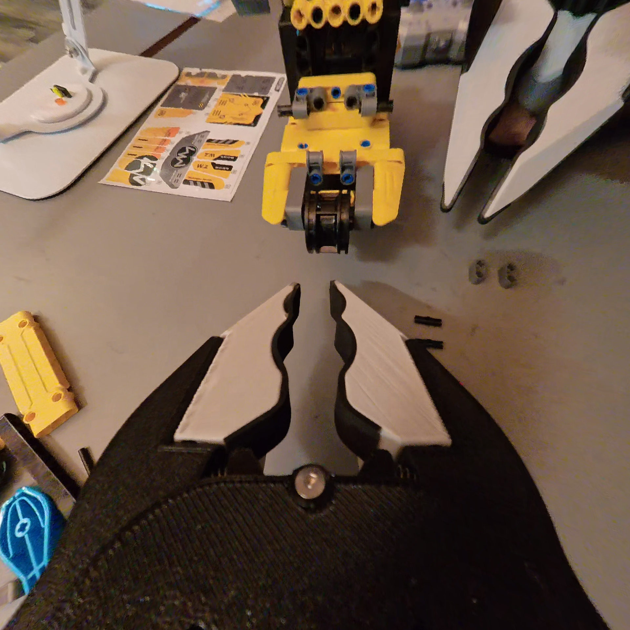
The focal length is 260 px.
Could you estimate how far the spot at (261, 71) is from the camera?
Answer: 29.9 centimeters
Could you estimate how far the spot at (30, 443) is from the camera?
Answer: 15.0 centimeters
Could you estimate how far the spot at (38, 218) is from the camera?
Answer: 22.7 centimeters
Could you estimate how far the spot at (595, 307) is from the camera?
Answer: 16.9 centimeters
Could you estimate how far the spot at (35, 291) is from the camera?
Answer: 19.8 centimeters
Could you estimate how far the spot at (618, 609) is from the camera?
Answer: 11.5 centimeters
